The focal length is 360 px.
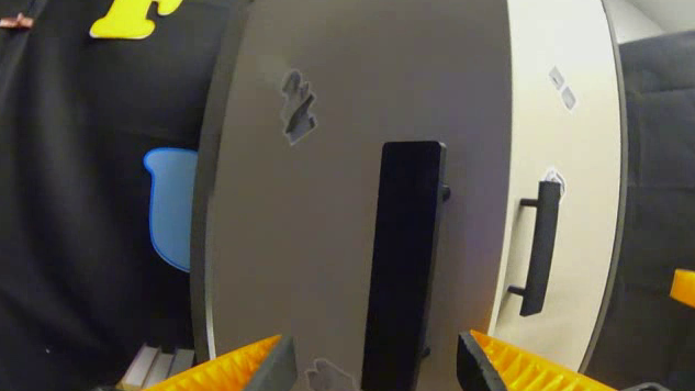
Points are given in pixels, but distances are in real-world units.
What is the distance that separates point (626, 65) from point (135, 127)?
1.572 metres

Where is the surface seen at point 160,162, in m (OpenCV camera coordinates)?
(-0.455, -0.085, 0.766)

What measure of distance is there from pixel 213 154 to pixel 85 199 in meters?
0.613

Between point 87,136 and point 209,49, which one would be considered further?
point 209,49

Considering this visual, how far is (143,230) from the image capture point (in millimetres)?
755

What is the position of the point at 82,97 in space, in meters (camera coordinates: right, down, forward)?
(-0.661, -0.257, 0.653)

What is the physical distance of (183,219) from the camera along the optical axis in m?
0.794

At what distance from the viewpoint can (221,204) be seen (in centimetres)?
32.8

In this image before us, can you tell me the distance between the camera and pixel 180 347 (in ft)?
2.554

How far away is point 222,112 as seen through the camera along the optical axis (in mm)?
335

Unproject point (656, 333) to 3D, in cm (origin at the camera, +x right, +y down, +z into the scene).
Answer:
(102.6, 56.6, 75.7)

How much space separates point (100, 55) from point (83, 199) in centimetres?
40.6

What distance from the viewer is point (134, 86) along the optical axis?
2.356 feet

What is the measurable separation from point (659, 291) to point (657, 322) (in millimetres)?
128

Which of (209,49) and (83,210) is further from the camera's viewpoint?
(209,49)

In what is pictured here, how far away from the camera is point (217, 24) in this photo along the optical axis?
31.16 inches

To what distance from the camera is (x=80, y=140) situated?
0.664 metres

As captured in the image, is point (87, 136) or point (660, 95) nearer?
point (87, 136)

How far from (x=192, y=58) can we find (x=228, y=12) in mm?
184

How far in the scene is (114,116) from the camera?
27.70 inches

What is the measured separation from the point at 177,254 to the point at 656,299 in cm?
146.4
